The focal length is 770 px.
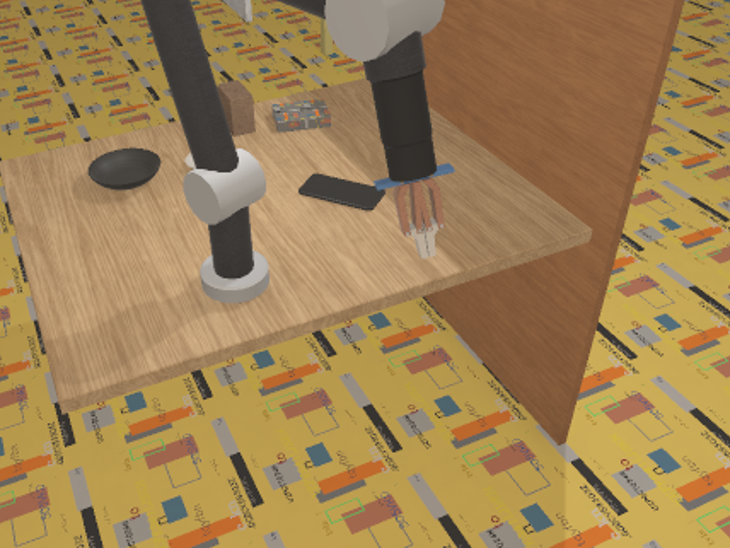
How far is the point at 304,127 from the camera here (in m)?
1.721

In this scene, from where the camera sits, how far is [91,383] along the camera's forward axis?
3.622 ft

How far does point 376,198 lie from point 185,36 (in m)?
0.550

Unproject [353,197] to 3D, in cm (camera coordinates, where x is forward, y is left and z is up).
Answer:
(149.2, 2.2, 14.9)

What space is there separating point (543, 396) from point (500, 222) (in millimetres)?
558

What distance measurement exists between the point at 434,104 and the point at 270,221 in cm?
64.2

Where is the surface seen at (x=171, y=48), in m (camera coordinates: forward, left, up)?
(1.047, 0.269, 0.313)

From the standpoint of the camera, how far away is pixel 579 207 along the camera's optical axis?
1517 millimetres

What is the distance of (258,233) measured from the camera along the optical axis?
140.9cm

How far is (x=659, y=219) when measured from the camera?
255.6 cm

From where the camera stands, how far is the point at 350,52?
0.825 m

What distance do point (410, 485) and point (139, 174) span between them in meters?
0.895

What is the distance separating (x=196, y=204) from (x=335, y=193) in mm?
397

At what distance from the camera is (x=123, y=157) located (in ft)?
5.195

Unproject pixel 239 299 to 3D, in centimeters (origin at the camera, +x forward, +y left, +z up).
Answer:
(124.4, 20.5, -4.2)

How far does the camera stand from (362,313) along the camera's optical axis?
1.271m

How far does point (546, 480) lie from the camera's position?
5.724 ft
